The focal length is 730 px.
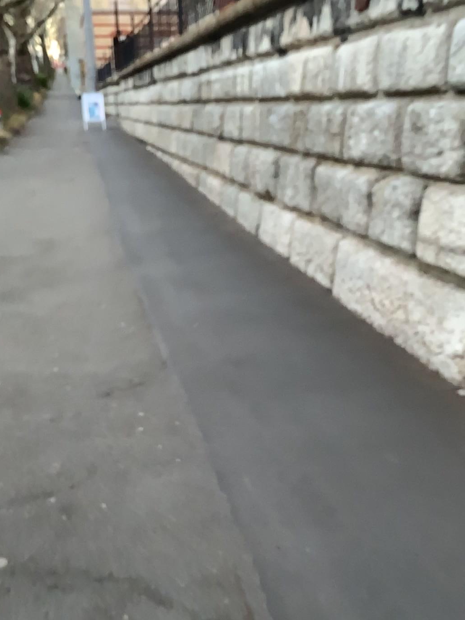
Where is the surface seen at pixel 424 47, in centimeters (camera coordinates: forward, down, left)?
(406, -147, -108)

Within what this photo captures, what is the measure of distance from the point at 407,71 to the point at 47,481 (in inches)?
120

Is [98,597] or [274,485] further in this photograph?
[274,485]

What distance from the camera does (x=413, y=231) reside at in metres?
4.17

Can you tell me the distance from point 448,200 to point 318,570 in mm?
2224

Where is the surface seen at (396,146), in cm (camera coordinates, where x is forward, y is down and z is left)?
(438, -99, -99)

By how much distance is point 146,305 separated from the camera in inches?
194

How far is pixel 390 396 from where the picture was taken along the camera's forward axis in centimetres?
348

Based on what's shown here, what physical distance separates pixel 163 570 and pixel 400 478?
0.98 metres

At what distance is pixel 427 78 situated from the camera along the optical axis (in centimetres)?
400

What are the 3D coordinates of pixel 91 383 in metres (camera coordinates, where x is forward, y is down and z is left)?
(3.70, 0.37, 0.71)

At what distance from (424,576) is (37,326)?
3.10 meters

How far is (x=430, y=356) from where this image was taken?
153 inches

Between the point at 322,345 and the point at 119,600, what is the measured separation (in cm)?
226

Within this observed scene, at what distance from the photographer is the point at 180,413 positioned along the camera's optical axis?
333 cm

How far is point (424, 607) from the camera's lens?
2.11 metres

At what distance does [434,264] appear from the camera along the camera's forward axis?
3.94 meters

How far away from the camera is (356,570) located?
7.45 feet

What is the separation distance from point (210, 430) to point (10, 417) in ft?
3.09
